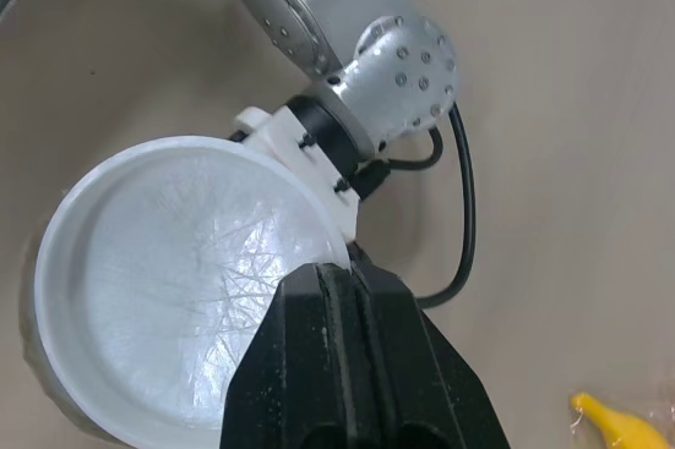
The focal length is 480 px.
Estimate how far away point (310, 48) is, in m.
0.21
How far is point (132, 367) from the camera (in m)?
0.11
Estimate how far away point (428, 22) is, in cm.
20.7
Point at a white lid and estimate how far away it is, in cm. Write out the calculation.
Pixel: (168, 250)
Opposite edges: (83, 410), (260, 154)
Size in pixels = sqrt((260 - 83)^2 + (410 - 154)^2) = 311 px
Real size: about 6.5 cm
Distance from the camera = focal length * real size / size in pixels = 480 * 6.5 / 311 = 10.0 cm
